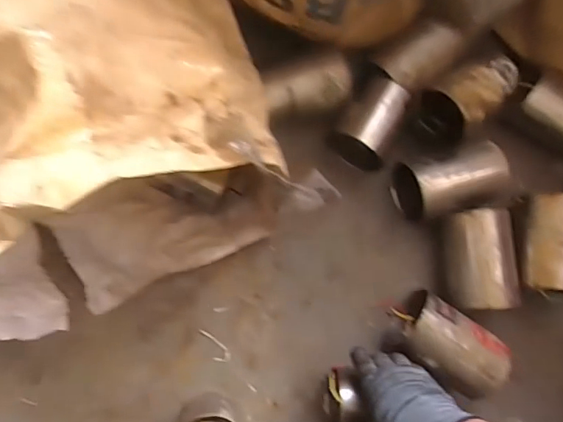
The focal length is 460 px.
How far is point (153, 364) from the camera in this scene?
631mm

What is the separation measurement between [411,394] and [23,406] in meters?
0.50

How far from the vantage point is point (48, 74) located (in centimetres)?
36.0

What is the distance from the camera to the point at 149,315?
63.6 cm

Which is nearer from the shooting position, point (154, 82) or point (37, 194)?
point (37, 194)

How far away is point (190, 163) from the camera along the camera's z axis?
362mm

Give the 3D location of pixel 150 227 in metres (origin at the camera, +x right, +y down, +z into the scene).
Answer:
(-0.184, 0.024, 0.637)

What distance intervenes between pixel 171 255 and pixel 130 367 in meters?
0.17

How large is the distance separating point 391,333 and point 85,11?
0.55 metres

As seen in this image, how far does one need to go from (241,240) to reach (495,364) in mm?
369

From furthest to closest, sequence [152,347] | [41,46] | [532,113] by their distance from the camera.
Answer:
1. [532,113]
2. [152,347]
3. [41,46]

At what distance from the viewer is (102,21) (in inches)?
15.36

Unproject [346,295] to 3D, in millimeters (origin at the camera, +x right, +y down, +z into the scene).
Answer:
(95, 125, 685)

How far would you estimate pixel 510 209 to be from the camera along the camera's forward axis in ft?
2.20

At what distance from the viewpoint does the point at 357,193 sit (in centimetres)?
70.1

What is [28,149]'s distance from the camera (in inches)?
14.15

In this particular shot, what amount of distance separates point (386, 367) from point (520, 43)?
1.743 feet

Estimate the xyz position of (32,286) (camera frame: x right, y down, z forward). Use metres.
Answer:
(-0.308, 0.092, 0.551)

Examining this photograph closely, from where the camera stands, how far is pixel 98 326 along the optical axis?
24.72 inches

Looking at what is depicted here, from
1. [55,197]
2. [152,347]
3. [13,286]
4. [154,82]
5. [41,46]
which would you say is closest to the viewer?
[55,197]

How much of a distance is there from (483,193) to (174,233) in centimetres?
43.6

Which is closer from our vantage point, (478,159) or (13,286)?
(13,286)

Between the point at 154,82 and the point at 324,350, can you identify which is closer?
the point at 154,82
